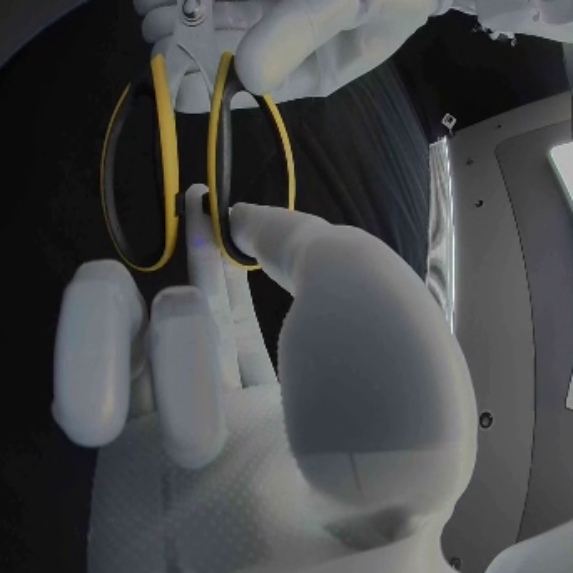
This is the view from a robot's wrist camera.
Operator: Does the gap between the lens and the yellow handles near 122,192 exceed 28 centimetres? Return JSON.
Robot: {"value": true}
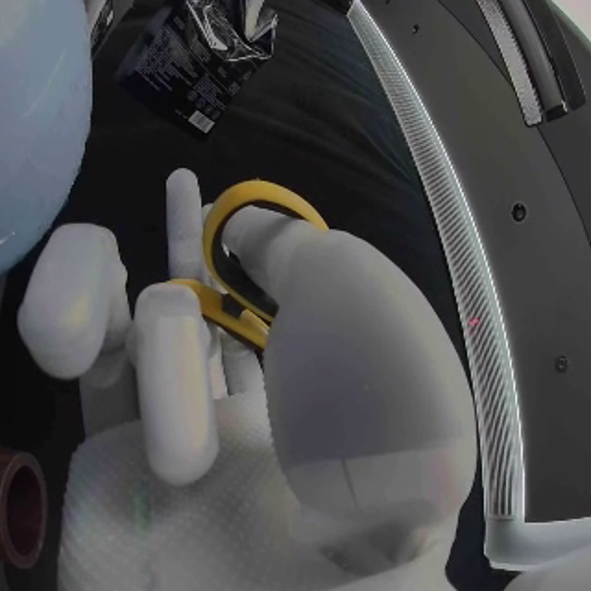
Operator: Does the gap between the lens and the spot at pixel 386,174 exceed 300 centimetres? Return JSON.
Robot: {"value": false}
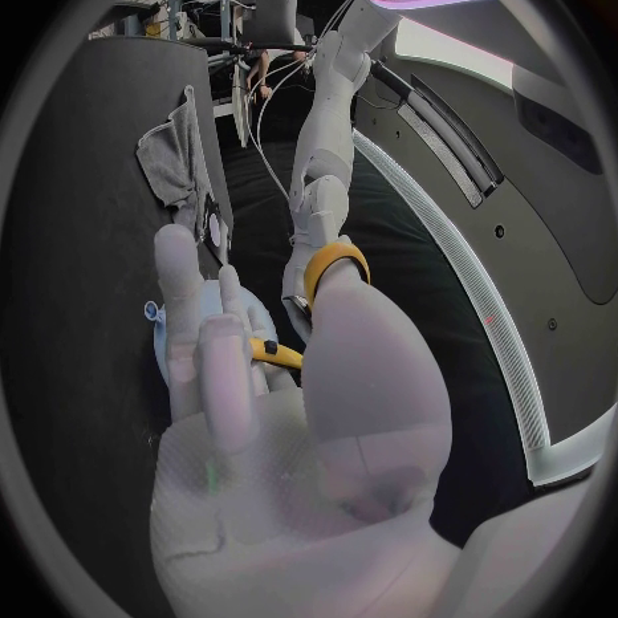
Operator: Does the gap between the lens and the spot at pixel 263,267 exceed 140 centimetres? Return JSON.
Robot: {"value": false}
